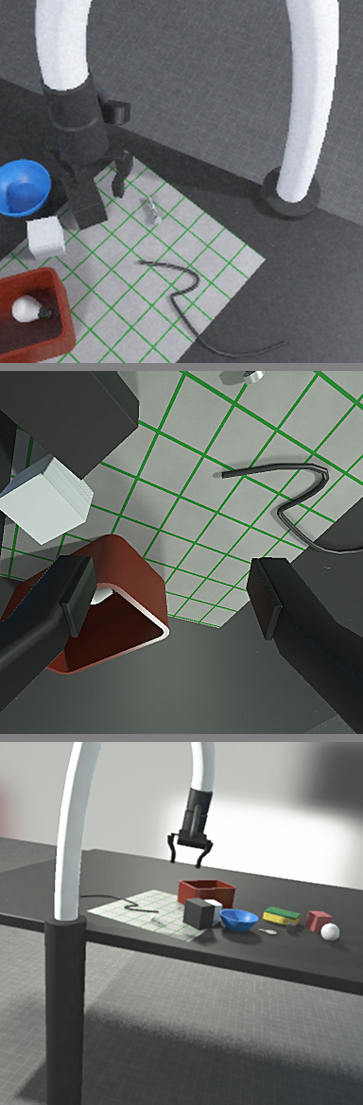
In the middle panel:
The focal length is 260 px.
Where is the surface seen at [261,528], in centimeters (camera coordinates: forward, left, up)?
(26.4, -8.0, 2.4)

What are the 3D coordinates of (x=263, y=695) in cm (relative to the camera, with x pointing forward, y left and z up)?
(58.9, -18.3, -32.1)

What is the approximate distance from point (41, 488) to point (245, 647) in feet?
1.261

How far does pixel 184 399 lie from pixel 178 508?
0.287 ft

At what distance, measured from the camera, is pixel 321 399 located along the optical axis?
0.625ft

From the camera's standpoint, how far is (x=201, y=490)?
22.7cm

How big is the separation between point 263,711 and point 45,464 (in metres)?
0.745

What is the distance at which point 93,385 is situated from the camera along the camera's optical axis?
116mm

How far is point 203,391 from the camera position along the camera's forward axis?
17.7 cm

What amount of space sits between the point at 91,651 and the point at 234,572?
0.191 m

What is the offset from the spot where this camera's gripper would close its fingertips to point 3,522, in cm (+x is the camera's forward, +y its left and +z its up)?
(13.8, 15.8, 3.4)

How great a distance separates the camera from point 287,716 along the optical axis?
71.6 cm

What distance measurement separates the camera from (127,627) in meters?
0.293

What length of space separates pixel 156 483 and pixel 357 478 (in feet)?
0.588

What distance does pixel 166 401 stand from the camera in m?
0.178

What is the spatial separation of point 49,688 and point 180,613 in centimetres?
31.3

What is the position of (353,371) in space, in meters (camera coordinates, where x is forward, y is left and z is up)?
(0.181, -0.116, 0.123)

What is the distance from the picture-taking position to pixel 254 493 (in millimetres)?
236

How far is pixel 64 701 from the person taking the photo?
1.657ft

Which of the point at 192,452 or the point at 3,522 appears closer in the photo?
the point at 192,452

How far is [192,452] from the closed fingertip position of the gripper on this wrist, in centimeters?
14.5
